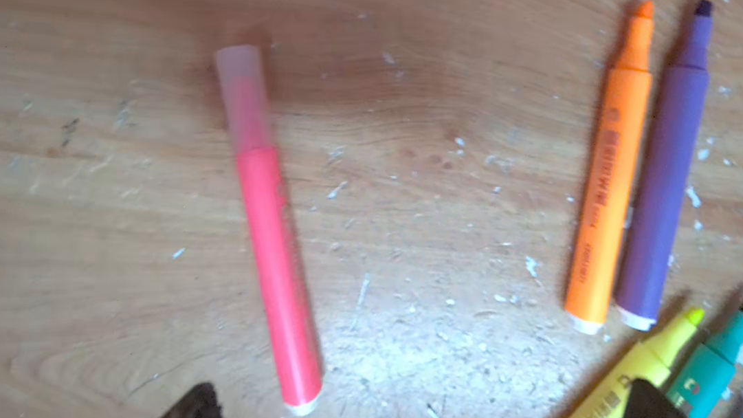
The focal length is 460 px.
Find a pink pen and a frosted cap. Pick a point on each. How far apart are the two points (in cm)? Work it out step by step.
Pink pen: pixel (279, 274), depth ≈ 17.5 cm
Frosted cap: pixel (244, 89), depth ≈ 17.0 cm
Gap across the image ≈ 6.6 cm
Depth gap = 17.5 − 17.0 = 0.5 cm
Straight-line distance = √(gap across the image² + depth gap²) = √(6.6² + 0.5²) = 6.6 cm
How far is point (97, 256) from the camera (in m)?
0.18
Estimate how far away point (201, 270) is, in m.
0.18
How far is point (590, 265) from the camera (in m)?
0.18
